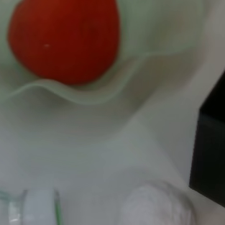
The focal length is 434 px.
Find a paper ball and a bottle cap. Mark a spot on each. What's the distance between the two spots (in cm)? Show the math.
Paper ball: at (156, 215), depth ≈ 27.3 cm
Bottle cap: at (42, 215), depth ≈ 24.9 cm
Difference in the image plane ≈ 6.9 cm
Depth difference = 27.3 − 24.9 = 2.4 cm
Straight-line distance = √(difference in the image plane² + depth difference²) = √(6.9² + 2.4²) = 7.3 cm
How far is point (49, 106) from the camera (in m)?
0.328
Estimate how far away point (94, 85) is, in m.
0.314
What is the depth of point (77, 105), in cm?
32.5
